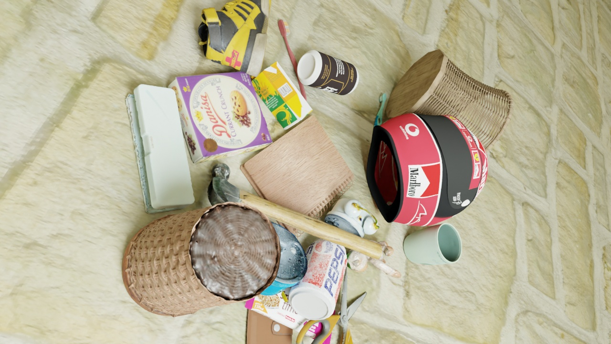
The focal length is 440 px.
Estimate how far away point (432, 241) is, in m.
0.920
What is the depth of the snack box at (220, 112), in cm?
77.2
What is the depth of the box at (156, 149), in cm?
68.9
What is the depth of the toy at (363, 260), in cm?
86.4
